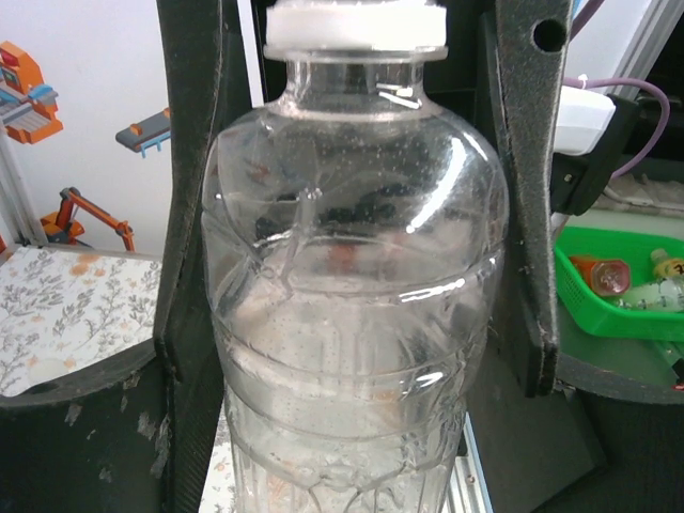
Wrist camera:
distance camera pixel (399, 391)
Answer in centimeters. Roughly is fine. That's 9 centimeters.
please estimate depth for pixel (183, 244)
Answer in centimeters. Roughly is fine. 9 centimeters.
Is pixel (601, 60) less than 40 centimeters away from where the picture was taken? No
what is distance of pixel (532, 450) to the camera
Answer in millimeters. 86 millimeters from the camera.
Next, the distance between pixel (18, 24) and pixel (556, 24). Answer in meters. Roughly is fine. That's roughly 0.80 meters.
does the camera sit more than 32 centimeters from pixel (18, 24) Yes
